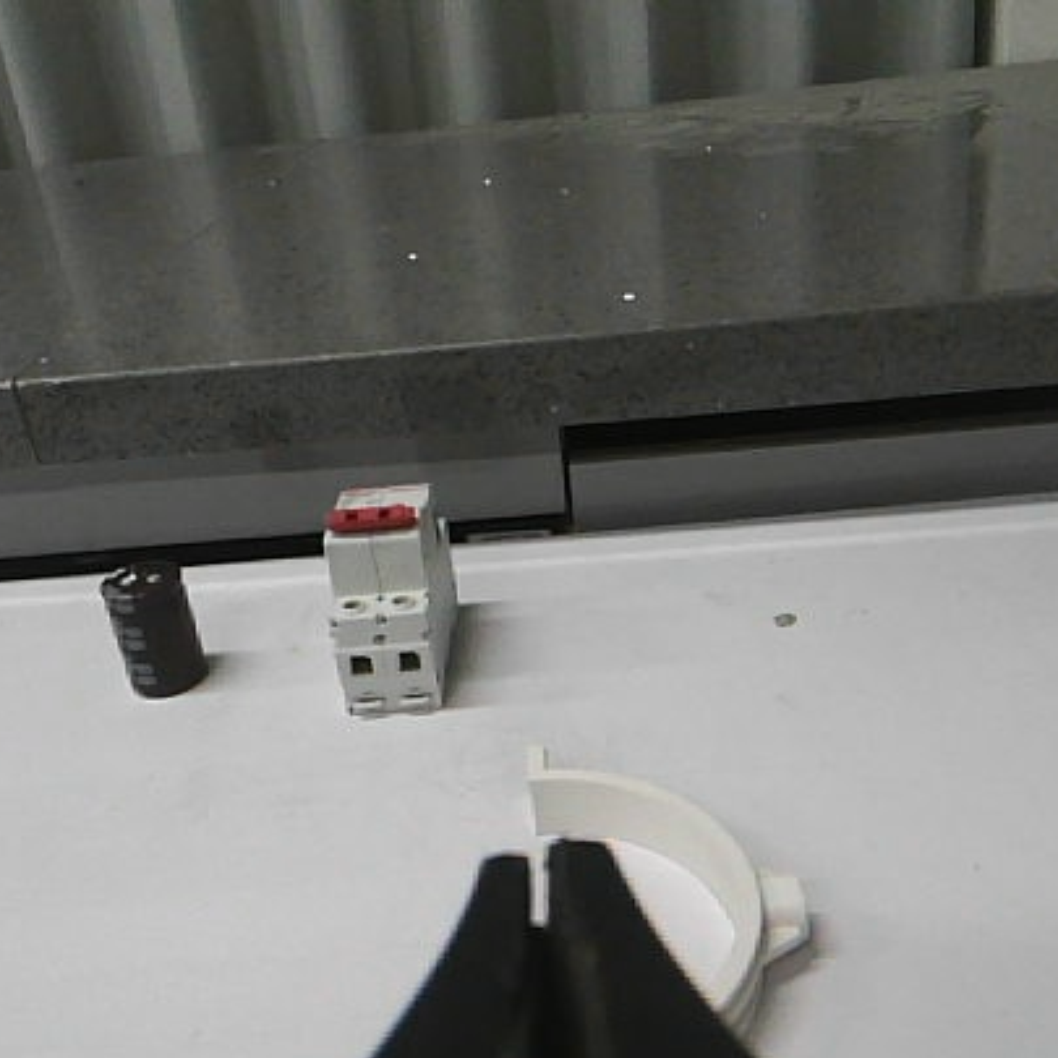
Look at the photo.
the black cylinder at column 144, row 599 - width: 2.8 cm
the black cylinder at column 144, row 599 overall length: 5.1 cm
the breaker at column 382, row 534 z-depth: 45.9 cm
